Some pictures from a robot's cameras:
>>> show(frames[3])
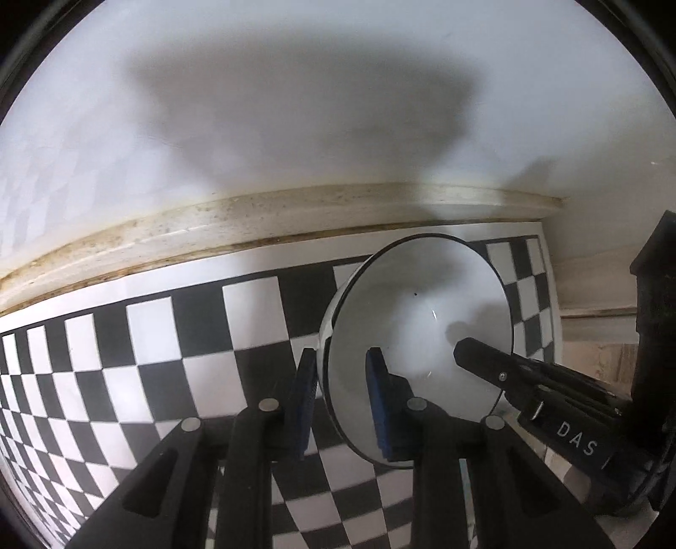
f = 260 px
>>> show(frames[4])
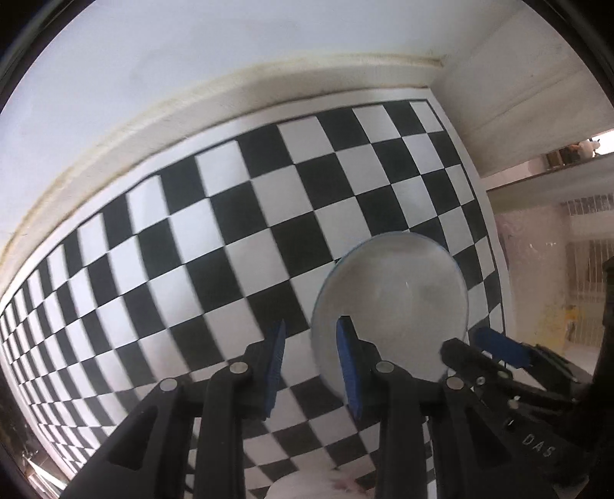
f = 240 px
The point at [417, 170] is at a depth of 7.9 inches.
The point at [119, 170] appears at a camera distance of 6.2 inches.
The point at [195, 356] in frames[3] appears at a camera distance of 5.5 inches.
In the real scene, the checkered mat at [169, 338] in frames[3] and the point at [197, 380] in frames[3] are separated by 1.2 inches, point to point.
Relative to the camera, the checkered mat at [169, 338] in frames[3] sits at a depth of 5.3 inches.
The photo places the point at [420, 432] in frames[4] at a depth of 1.7 inches.
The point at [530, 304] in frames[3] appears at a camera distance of 9.0 inches.
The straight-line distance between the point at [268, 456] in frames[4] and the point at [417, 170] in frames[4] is 12.5 inches.
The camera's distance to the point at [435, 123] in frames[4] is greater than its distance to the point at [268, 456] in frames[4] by 1.7 inches.
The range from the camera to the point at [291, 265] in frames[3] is 6.4 inches.
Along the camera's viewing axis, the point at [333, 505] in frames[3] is 6.0 inches out.
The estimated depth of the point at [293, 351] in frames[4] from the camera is 7.0 inches.
